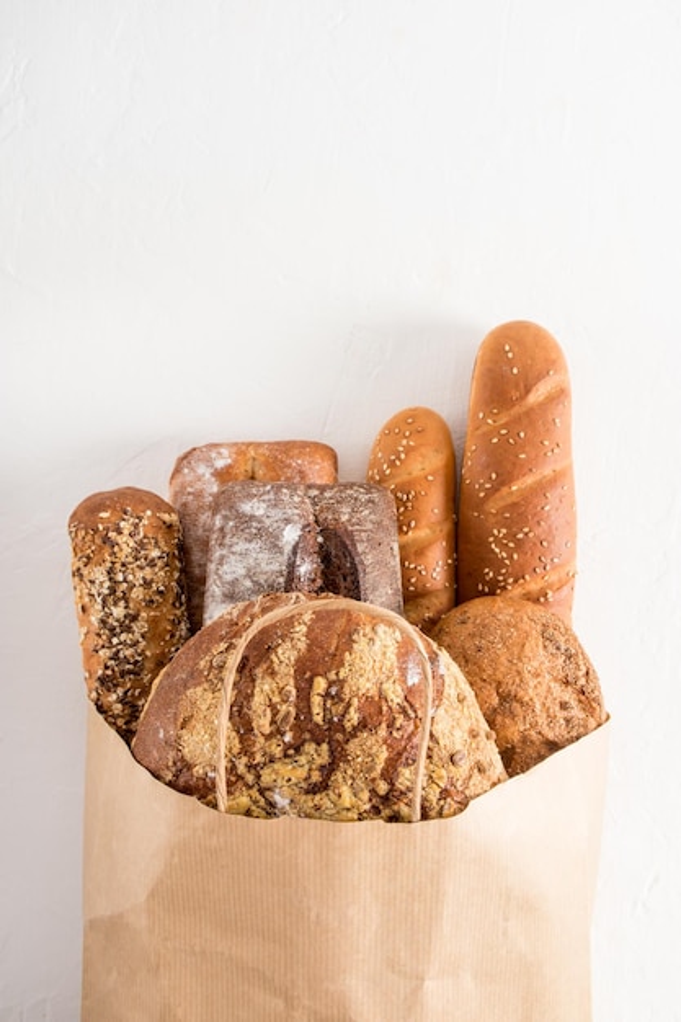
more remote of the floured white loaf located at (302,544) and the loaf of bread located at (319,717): the floured white loaf
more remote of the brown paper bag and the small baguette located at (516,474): the small baguette
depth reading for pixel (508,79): 103.7 centimeters
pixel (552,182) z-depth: 103.7 centimeters
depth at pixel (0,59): 103.1 centimeters
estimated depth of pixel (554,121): 103.7 centimeters
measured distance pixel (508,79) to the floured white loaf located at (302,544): 39.0 centimeters
